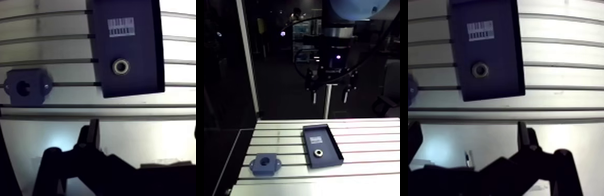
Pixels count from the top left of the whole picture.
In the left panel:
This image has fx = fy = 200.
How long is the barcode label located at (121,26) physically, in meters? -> about 0.053 m
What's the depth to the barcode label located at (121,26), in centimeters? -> about 37.2 cm
